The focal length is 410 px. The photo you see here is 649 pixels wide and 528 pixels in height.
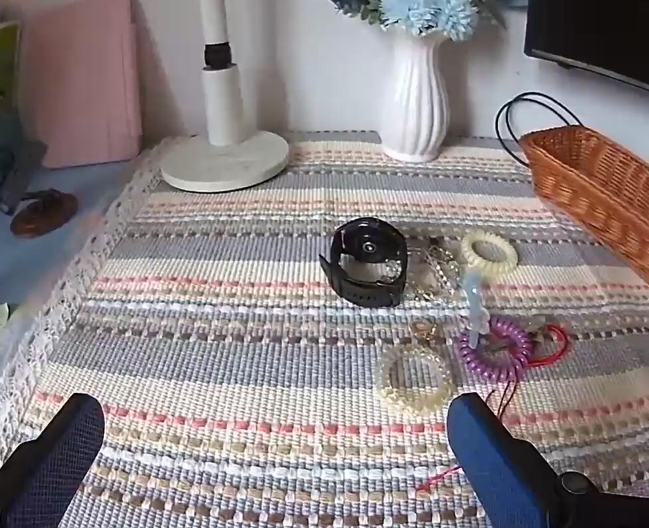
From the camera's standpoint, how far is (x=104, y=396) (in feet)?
0.757

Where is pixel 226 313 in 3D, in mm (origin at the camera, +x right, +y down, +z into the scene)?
(-72, 37, 295)

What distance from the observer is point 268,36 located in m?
0.495

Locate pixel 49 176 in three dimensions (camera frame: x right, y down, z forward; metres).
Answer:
(-0.403, -0.135, 0.501)

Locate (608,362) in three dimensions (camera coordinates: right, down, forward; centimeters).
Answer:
(22.4, 7.3, 25.7)

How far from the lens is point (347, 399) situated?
0.791 feet

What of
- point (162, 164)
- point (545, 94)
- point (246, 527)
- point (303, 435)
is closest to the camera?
point (246, 527)

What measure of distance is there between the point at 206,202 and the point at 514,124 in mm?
472

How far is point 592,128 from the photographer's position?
557 millimetres

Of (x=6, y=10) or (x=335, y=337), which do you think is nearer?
(x=335, y=337)

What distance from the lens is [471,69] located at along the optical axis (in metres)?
0.520

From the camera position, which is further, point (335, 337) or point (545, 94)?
point (545, 94)

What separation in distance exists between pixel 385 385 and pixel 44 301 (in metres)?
0.288

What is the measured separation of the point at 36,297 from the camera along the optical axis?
0.990 ft

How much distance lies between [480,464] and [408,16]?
0.420m

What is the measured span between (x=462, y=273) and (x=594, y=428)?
16.9 cm

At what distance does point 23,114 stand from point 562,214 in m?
0.780

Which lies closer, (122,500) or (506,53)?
(122,500)

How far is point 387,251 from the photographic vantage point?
32.4 cm

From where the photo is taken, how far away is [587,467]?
0.193 meters

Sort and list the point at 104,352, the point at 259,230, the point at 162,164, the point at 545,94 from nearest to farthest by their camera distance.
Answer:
the point at 104,352
the point at 259,230
the point at 162,164
the point at 545,94

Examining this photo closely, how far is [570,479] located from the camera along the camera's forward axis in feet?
0.215

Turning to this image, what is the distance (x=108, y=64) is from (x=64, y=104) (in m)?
0.096
